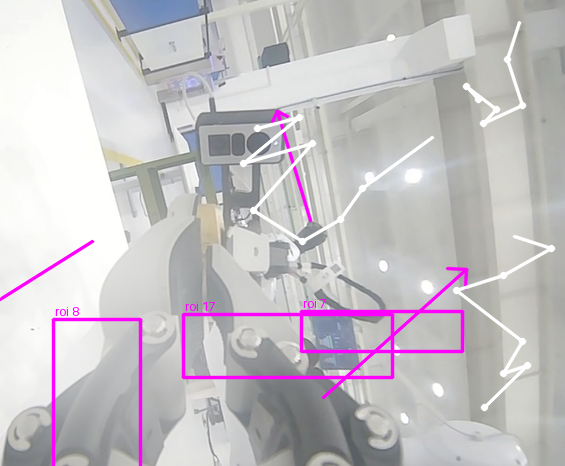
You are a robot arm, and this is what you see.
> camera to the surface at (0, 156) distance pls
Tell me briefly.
It's roughly 0.31 m from the lens.
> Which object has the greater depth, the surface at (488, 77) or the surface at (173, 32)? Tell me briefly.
The surface at (173, 32) is farther.
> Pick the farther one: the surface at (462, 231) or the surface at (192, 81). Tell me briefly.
The surface at (192, 81), it's more distant.
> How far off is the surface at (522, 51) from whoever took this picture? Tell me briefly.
Maybe 3.41 m.
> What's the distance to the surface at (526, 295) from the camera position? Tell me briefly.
Its depth is about 3.96 m.
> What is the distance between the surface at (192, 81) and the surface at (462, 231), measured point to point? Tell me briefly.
Estimated: 4.08 m.
